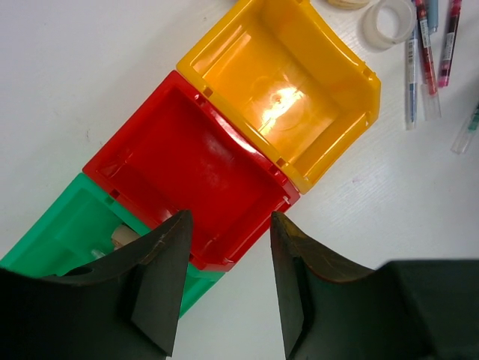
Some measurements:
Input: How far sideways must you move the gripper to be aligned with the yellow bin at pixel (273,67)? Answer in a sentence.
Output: Measured left/right from the fingertips, the yellow bin at pixel (273,67) sits 1.6 inches right.
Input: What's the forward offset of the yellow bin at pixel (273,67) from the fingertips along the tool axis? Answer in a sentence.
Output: The forward offset of the yellow bin at pixel (273,67) from the gripper's fingertips along the approach axis is 8.6 inches.
